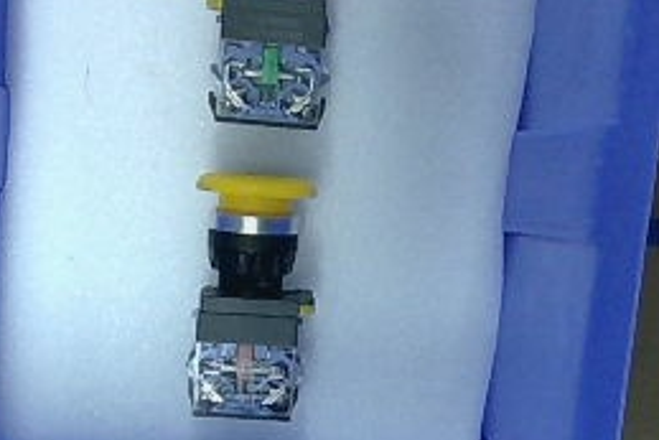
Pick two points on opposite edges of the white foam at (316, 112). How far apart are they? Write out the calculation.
Real span ≈ 16.5 cm
Edges: (14, 97), (512, 123)
Apparent span = sqrt((512 - 14)^2 + (123 - 97)^2) = 499 px
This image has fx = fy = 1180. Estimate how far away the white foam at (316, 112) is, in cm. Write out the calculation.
Distance = focal length * real span / apparent span = 1180 * 16.5 / 499 = 39.0 cm
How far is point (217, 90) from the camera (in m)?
0.365
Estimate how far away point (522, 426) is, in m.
0.353
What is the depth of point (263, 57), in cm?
36.1
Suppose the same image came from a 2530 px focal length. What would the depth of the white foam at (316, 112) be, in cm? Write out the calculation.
Distance = focal length * real span / apparent span = 2530 * 16.5 / 499 = 83.7 cm
